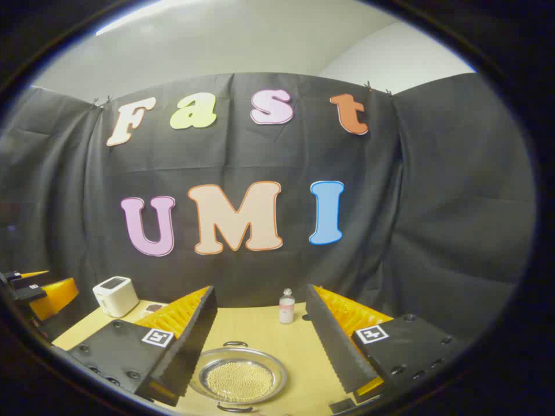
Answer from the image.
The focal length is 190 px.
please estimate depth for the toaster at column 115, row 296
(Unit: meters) approximately 0.459 m
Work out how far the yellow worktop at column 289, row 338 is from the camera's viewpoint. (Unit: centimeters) approximately 52.0 cm
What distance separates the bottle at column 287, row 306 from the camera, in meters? approximately 0.612 m
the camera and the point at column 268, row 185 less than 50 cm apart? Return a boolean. false
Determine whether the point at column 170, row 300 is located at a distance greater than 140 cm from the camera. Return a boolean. false
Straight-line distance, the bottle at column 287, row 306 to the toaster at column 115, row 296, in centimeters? approximately 72.3 cm
